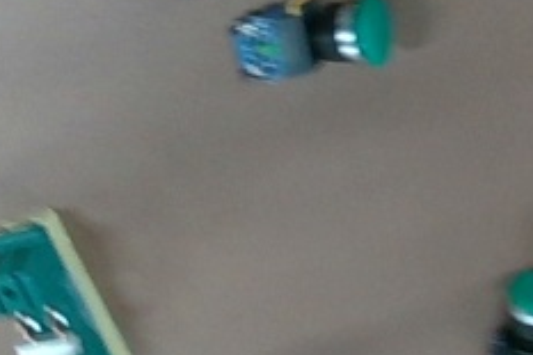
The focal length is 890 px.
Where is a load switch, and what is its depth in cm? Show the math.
Position in the image: (51, 303)
Endpoints: (16, 326), (95, 284)
Size in the image = sqrt((95 - 16)**2 + (326 - 284)**2) = 89 px
Physical size ~ 5.4 cm
Distance = focal length * physical size / size in the image = 890 * 5.4 / 89 = 54.0 cm
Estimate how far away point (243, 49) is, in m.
0.46
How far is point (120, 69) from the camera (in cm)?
51.3
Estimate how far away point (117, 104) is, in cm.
52.3
